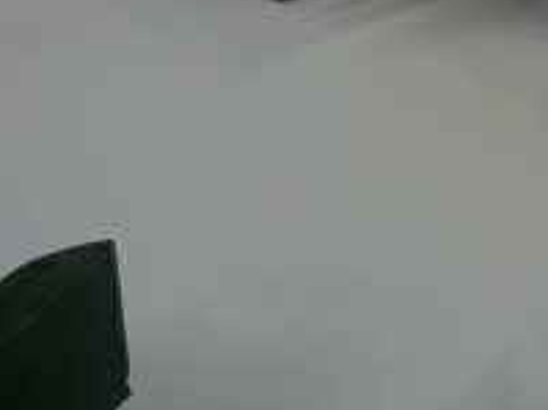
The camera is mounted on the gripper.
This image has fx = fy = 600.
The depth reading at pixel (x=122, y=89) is 9.5 inches.
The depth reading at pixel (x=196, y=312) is 6.6 inches.
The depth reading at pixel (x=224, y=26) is 11.2 inches.
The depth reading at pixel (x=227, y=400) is 5.9 inches.
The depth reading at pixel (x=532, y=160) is 9.0 inches.
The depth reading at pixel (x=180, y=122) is 9.0 inches.
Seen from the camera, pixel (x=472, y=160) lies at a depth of 8.9 inches.
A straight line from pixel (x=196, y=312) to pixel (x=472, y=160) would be 4.9 inches long.
